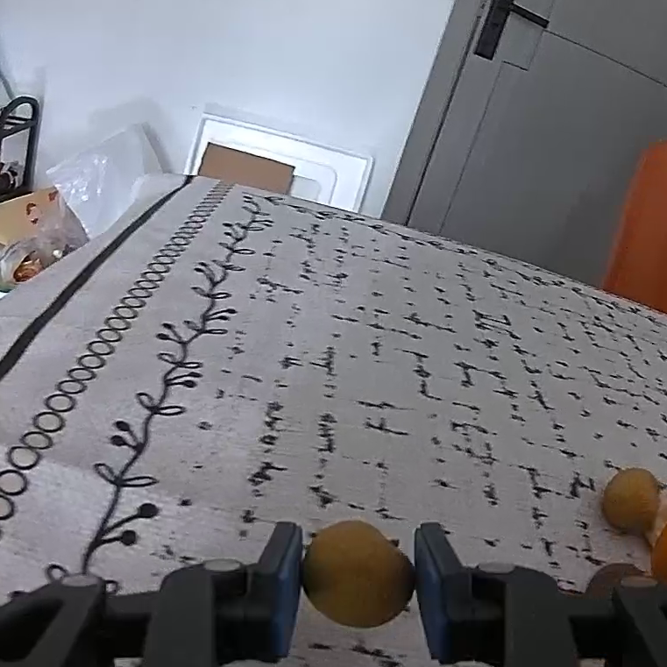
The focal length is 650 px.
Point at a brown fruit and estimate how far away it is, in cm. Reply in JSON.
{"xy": [356, 575], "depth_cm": 12.7}
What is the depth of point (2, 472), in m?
0.179
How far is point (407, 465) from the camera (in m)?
0.245
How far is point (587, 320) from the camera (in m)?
0.463
